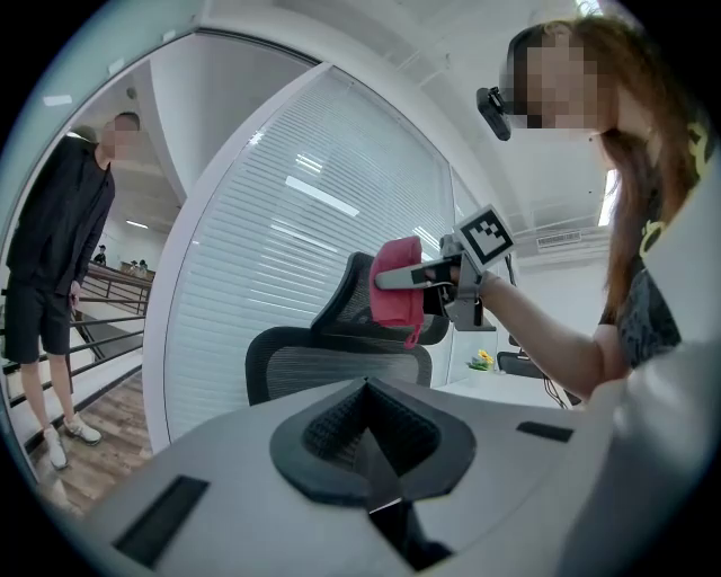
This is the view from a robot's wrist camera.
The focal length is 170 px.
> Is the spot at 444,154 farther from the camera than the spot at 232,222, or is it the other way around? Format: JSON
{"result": "spot at 444,154"}
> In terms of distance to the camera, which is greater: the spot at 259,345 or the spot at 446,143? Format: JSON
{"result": "spot at 446,143"}
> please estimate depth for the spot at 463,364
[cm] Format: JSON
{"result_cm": 90.0}
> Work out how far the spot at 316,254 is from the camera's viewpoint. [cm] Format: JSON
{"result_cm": 45.5}
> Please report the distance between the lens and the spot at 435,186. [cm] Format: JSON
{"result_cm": 94.0}
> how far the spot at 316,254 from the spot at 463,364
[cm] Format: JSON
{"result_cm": 102.7}
